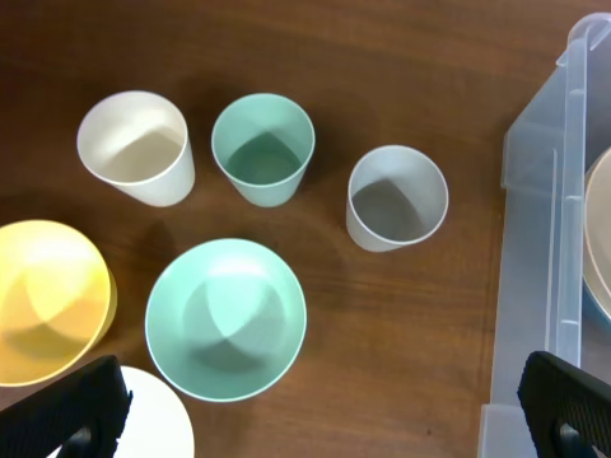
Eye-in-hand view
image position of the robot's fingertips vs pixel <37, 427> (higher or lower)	higher
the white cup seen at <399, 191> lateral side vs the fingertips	right
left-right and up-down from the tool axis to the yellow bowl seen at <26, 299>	25.3 cm left, 13.1 cm down
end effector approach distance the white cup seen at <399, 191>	28.2 cm
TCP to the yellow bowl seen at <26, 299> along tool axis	21.1 cm
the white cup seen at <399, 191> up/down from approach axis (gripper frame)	6.1 cm down
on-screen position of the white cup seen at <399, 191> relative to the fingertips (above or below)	above
